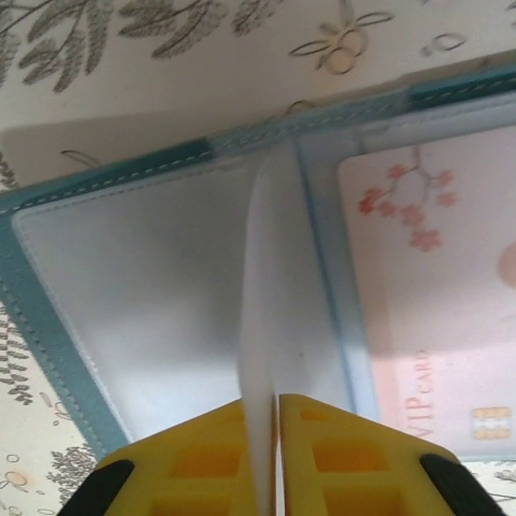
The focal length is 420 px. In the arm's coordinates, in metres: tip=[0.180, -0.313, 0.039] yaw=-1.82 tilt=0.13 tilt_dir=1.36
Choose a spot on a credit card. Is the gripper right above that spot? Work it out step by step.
Credit card: at (478, 280)
Going straight down, the gripper lands at: (282, 372)
Offset right in the image ≈ 0.043 m
Offset up in the image ≈ 0.026 m
Image right, in the arm's axes = (cos(yaw), sin(yaw)) = (cos(-1.82), sin(-1.82)) = (-0.247, -0.969)
Image up, in the arm's axes = (-sin(yaw), cos(yaw)) = (0.969, -0.247)
Move = offset right × image right + offset up × image up = 0.043 × (-0.247, -0.969) + 0.026 × (0.969, -0.247) = (0.015, -0.048) m
New position = tip + move = (0.180, -0.313) + (0.015, -0.048) = (0.195, -0.361) m
Distance to move = √(0.015² + (-0.048)²) = 0.050 m
Lined up (within 0.02 m)? 0.050 ≥ 0.02, so no
